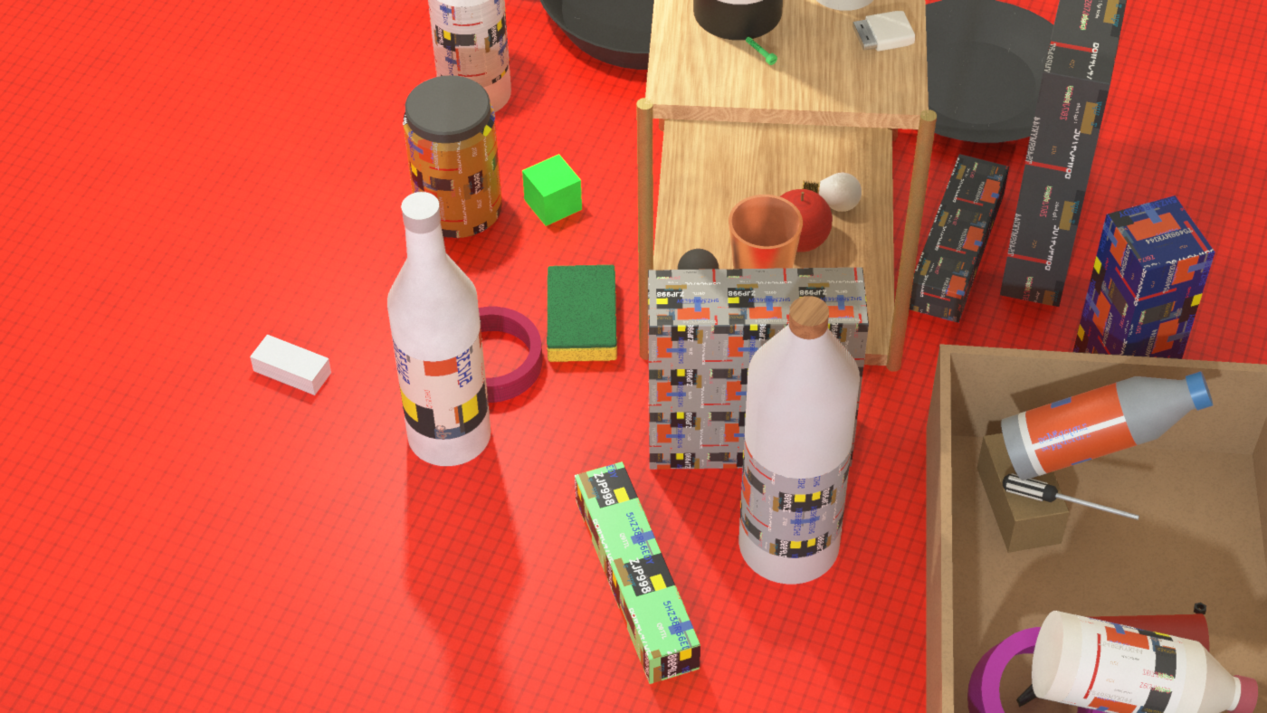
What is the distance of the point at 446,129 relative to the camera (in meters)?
1.946

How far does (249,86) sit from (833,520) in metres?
0.838

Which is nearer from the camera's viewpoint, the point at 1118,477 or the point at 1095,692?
the point at 1095,692

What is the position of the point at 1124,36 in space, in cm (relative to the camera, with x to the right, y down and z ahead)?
(52.4, -34.1, 223.3)

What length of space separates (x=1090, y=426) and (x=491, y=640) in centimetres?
53.1

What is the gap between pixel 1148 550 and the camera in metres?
1.815

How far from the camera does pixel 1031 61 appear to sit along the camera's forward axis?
7.221 feet

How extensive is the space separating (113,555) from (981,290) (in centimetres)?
84.3

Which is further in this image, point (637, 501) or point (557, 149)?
point (557, 149)

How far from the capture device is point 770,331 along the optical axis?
1729mm

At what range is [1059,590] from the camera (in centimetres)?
179.0

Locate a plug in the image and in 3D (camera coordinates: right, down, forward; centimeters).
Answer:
(884, 31), at (21.0, -27.2, 174.6)

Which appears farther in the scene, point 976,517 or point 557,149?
point 557,149

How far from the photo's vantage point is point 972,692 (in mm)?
1655

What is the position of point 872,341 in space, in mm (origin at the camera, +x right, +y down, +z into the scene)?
(223, -14, 1949)

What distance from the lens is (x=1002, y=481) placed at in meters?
1.802

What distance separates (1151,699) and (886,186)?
67.1 cm

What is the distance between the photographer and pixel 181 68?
2.215 m
